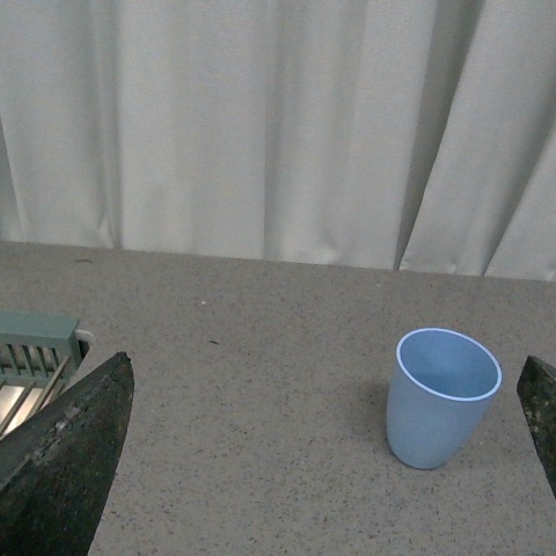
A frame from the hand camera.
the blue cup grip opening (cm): 7.3
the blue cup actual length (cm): 11.5
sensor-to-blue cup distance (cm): 40.0
